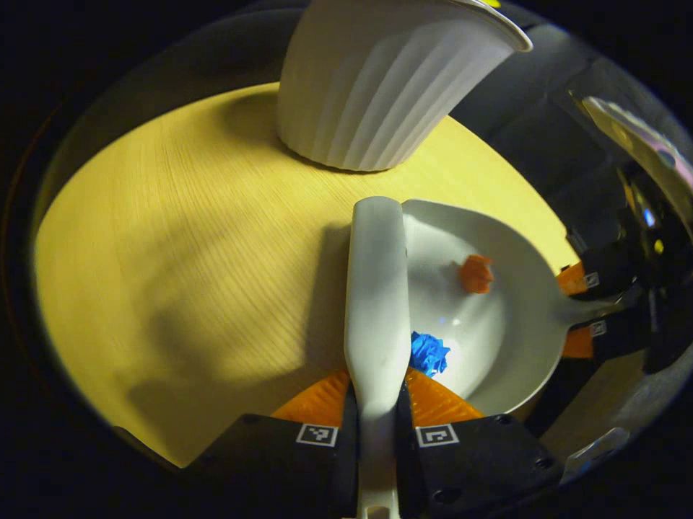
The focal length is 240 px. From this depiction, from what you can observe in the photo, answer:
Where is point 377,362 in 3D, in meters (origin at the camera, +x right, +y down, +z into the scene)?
(0.014, 0.058, 0.104)

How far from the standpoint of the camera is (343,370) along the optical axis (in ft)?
0.435

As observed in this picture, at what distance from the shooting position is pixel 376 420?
0.292 ft

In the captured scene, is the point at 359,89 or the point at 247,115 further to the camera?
the point at 247,115

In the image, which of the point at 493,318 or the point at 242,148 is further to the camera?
the point at 242,148

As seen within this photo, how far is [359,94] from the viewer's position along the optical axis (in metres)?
0.137

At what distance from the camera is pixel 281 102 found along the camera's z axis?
0.169 metres

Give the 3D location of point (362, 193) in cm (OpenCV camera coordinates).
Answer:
(1.6, -7.8, 23.0)

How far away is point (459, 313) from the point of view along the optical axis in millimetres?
177

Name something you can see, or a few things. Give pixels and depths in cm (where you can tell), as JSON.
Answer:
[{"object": "white ribbed garbage bin", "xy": [374, 87]}, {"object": "blue paper scrap", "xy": [428, 353]}, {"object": "white dustpan", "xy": [489, 339], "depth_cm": 17.0}, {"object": "small white broom", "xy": [377, 287], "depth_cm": 12.3}, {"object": "round wooden desktop", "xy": [185, 251], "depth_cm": 16.2}, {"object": "orange scrap", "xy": [476, 274], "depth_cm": 17.5}]

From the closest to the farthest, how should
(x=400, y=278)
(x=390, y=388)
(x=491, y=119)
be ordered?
(x=390, y=388)
(x=400, y=278)
(x=491, y=119)

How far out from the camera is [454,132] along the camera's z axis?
0.359 m

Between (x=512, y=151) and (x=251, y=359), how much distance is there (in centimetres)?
92.7

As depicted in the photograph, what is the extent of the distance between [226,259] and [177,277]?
0.160 ft

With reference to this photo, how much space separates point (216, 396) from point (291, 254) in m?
0.145

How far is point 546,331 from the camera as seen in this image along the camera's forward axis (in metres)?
0.146

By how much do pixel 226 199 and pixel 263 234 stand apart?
0.059m

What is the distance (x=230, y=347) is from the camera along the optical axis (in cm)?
14.4
